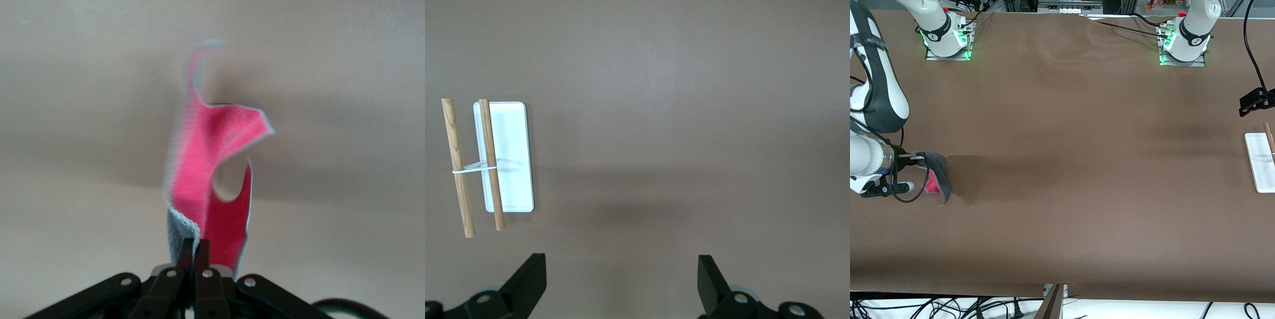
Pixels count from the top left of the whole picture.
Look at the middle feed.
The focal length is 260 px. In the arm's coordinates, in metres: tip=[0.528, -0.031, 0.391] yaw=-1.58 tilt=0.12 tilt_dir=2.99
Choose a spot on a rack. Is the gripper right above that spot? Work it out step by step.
Rack: at (488, 163)
Going straight down, the gripper lands at: (637, 152)
Offset right in the image: about -0.267 m
Offset up in the image: about 0.004 m
Image right, in the arm's axes = (cos(yaw), sin(yaw)) = (cos(-1.58), sin(-1.58)) = (-0.009, -1.000)
Image up, in the arm's axes = (-sin(yaw), cos(yaw)) = (1.000, -0.009)
Move = offset right * image right + offset up * image up = -0.267 * (-0.009, -1.000) + 0.004 * (1.000, -0.009) = (0.006, 0.267) m
Target = tip + move = (0.528, -0.031) + (0.006, 0.267) = (0.534, 0.236) m
Distance to move = sqrt(0.006^2 + 0.267^2) = 0.267 m
Lined up (within 0.02 m)? 0.267 >= 0.02, so no
